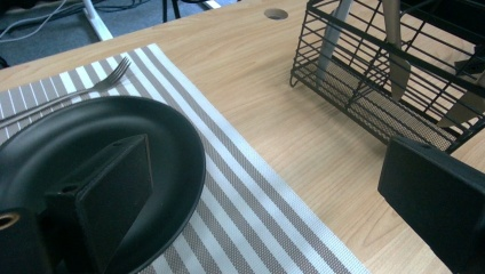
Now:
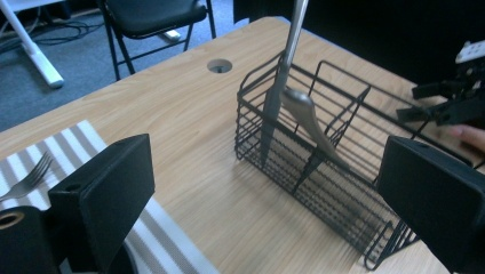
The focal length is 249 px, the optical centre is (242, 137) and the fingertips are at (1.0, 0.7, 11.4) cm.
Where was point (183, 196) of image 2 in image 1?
[240, 108]
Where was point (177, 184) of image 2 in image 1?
[235, 98]
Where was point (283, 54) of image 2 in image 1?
out of view
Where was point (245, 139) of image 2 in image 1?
[302, 65]
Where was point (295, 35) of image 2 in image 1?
out of view
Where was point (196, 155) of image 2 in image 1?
[252, 79]
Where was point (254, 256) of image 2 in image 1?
[303, 159]
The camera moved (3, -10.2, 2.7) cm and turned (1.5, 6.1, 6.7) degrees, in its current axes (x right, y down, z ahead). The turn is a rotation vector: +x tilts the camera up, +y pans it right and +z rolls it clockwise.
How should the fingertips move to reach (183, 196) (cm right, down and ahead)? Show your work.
Same point in image 1: (240, 108)
Lens distortion: small
Corrected for the turn = (240, 108) rotated by (-1.5, -6.1, -6.7) degrees = (210, 116)
Shift in y = 116 − 196 = -80 px
Pixels from centre = 116 − 137 = -21 px
Depth = (focal length × move down − pixels from centre × move ahead) / shift = (249 × (-10.2) − (-21) × 2.7) / (-80) = (-2539.8 − (-56.7)) / (-80) = -2483.1 / (-80) = 31.0 cm
Right of the camera ≈ -7.4 cm
Down from the camera ≈ 7.5 cm
From the fingertips = (right, down, depth) − fingertips = (-7.4, 7.5, 31.0) − (1.0, 0.7, 11.4) = (-8.4, 6.8, 19.6) cm
Between the fingers? no
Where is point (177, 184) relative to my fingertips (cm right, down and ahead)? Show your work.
Same point in image 1: (235, 98)
Lens distortion: small
Corrected for the turn = (235, 98) rotated by (-1.5, -6.1, -6.7) degrees = (204, 107)
Shift in y = 107 − 184 = -77 px
Pixels from centre = 107 − 137 = -30 px
Depth = (focal length × move down − pixels from centre × move ahead) / shift = (249 × (-10.2) − (-30) × 2.7) / (-77) = (-2539.8 − (-81)) / (-77) = -2458.8 / (-77) = 31.9 cm
Right of the camera = (x − centre x) × depth / focal length = (177 − 242) × 31.9 / 249 = -8.3 cm
Down from the camera = (y − centre y) × depth / focal length = (184 − 137) × 31.9 / 249 = 6.0 cm
From the fingertips = (right, down, depth) − fingertips = (-8.3, 6.0, 31.9) − (1.0, 0.7, 11.4) = (-9.3, 5.3, 20.5) cm
Between the fingers? no
